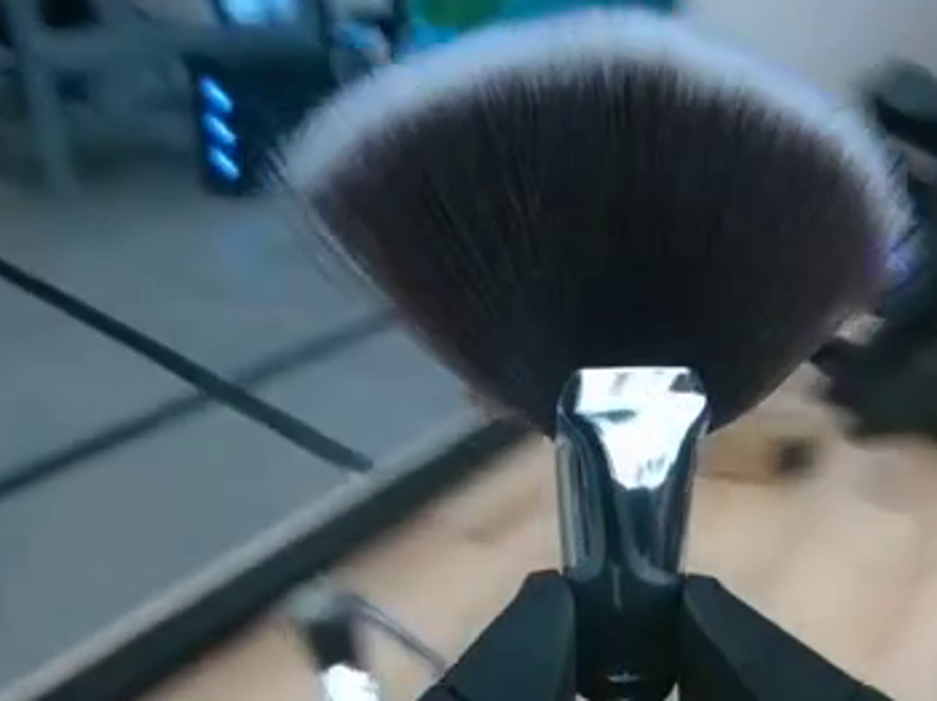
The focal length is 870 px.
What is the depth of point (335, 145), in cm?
9.6
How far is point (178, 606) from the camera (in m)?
0.40
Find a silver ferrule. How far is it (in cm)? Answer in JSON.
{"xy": [635, 408], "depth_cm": 10.1}
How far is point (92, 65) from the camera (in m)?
2.92
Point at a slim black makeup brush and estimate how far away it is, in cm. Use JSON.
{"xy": [611, 204], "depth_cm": 9.9}
